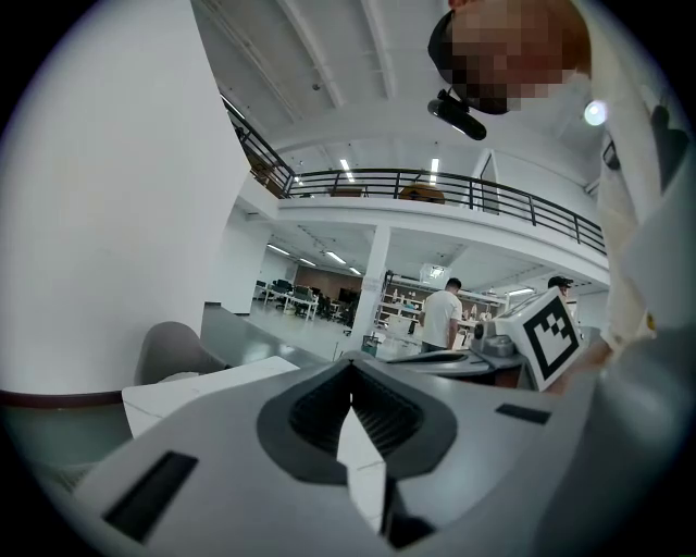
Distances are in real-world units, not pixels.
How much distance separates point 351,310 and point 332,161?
564.3 centimetres

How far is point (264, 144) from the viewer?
258.4 cm

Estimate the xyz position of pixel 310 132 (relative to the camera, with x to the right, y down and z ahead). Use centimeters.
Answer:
(-105.7, -424.5, 374.3)

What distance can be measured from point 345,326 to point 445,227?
4279mm

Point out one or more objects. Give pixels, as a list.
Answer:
- hall (440, 317)

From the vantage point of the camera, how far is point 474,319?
7.553 ft

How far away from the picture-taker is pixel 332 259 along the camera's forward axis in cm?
521.4

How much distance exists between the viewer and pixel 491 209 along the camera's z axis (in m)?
2.080

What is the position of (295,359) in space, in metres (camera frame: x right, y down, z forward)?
(-0.877, 1.361, 2.547)

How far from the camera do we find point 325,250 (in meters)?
4.799

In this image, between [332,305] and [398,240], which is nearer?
[398,240]

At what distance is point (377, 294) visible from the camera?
7.840ft

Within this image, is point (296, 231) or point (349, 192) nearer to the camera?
point (349, 192)

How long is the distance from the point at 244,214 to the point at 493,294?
5698 mm

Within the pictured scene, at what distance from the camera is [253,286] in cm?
465.8

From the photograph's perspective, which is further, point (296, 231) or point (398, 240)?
point (296, 231)

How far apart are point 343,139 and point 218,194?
437.7 cm

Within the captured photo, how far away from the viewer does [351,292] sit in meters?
5.259
